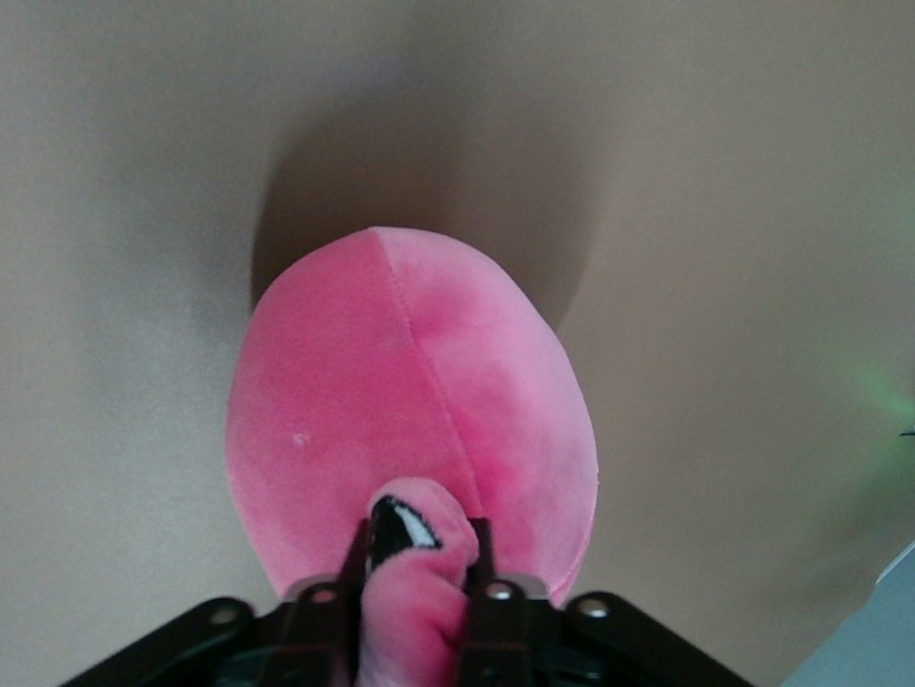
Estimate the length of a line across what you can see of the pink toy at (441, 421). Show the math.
Real size ≈ 12.2 cm
Edges: (259, 556), (554, 338)
Size in the image = √((554 - 259)² + (556 - 338)²) = 367 px
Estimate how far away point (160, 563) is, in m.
0.322
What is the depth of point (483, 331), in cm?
17.9
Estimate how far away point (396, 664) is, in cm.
10.6
